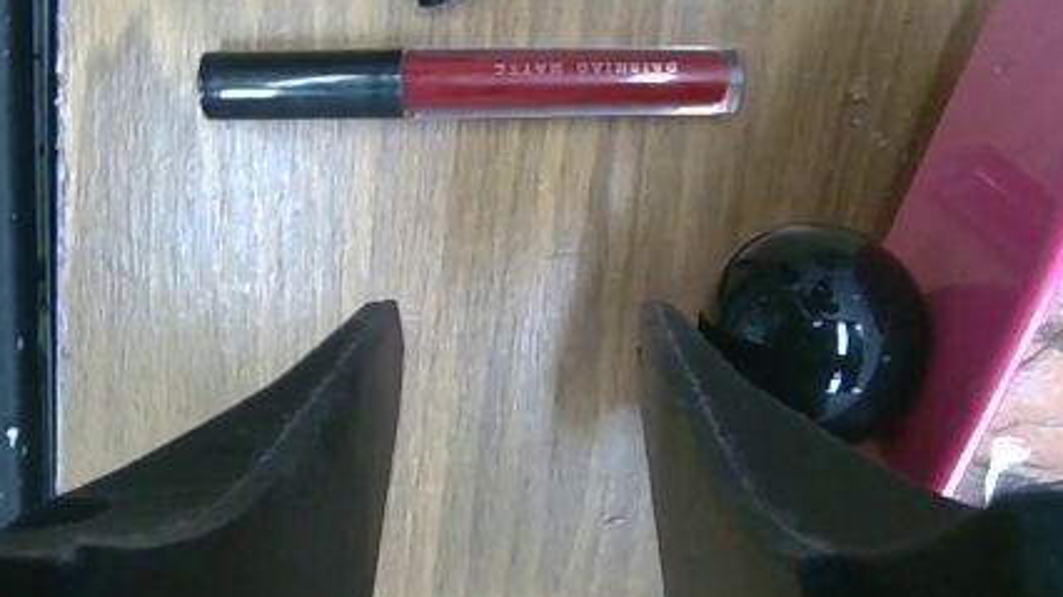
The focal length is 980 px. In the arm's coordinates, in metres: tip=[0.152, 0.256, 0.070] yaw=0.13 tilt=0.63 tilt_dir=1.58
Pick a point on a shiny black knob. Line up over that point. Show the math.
Shiny black knob: at (819, 315)
Spot straight below the gripper: (504, 220)
Error right in the picture ≈ 0.036 m
Error up in the picture ≈ 0.011 m, ignoring height (the point only appears below the landing spot because of the viewpoint)
Picture right, in the arm's axes = (cos(yaw), sin(yaw)) = (cos(0.13), sin(0.13)) = (0.992, 0.130)
Picture up, in the arm's axes = (-sin(yaw), cos(yaw)) = (-0.130, 0.992)
Move = error right · picture right + error up · picture up = 0.036 · (0.992, 0.130) + 0.011 · (-0.130, 0.992) = (0.034, 0.016) m
Goal = tip + move = (0.152, 0.256) + (0.034, 0.016) = (0.186, 0.272) m
Length of the move = √(0.034² + 0.016²) = 0.038 m
Lined up already (within 0.02 m)? 0.038 ≥ 0.02, so no
